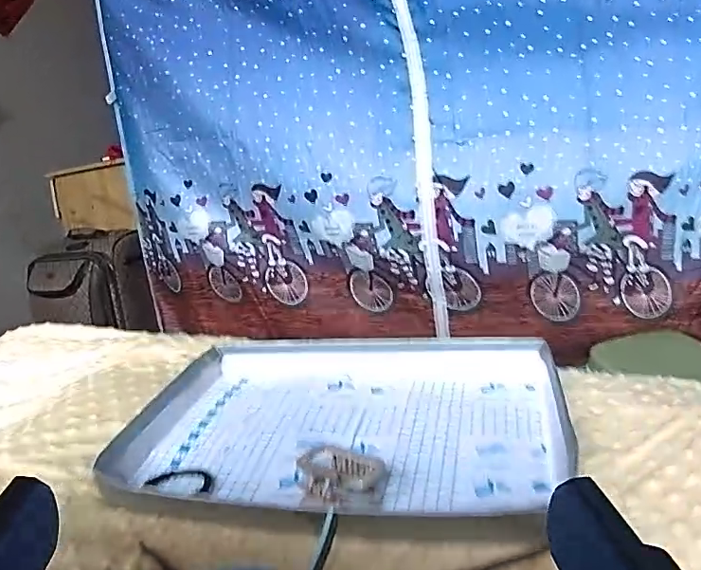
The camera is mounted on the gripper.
Between the point at [155, 529] and the point at [388, 146], the one lying at greater depth is the point at [388, 146].
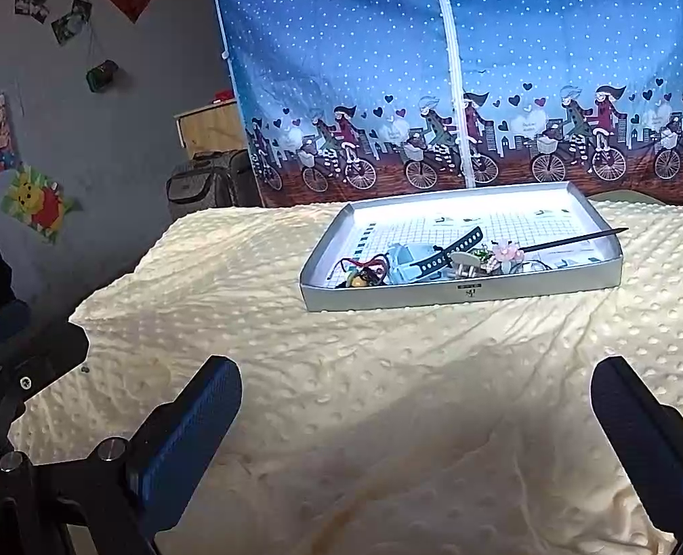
Between the point at [676, 114] and the point at [153, 285], the one lying at greater depth is the point at [676, 114].
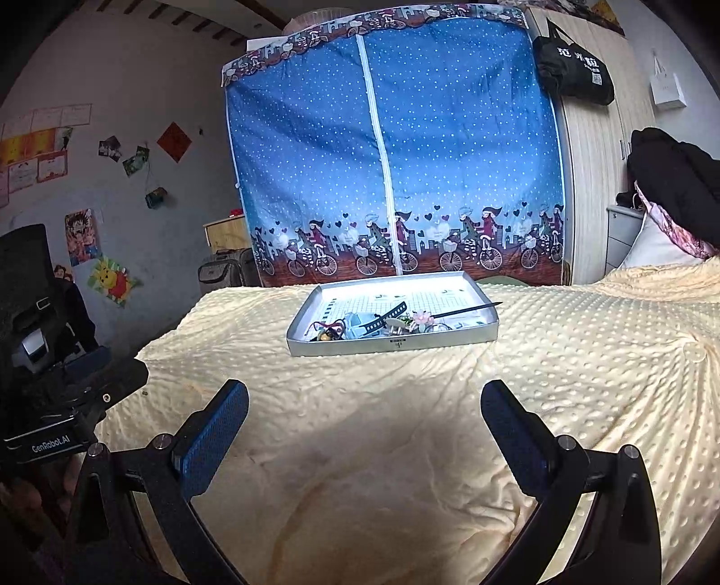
Between the point at [226, 253] and the point at [320, 89], the one lying at greater depth is the point at [226, 253].
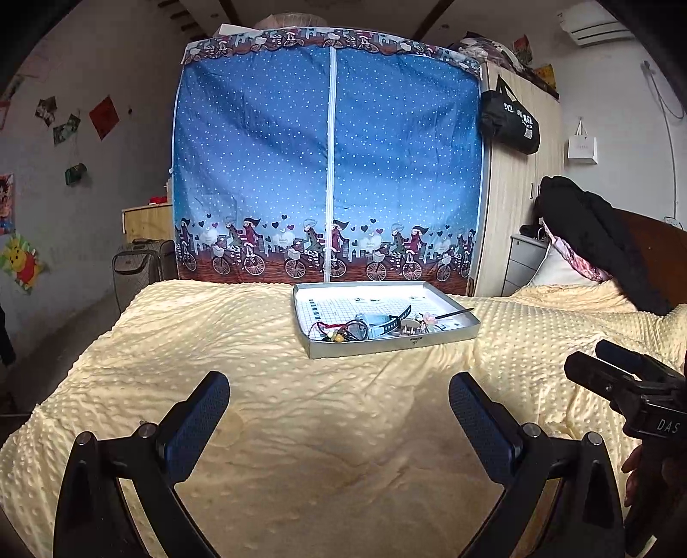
Between the point at [455, 220] and the point at [229, 510], the one lying at greater depth is the point at [455, 220].
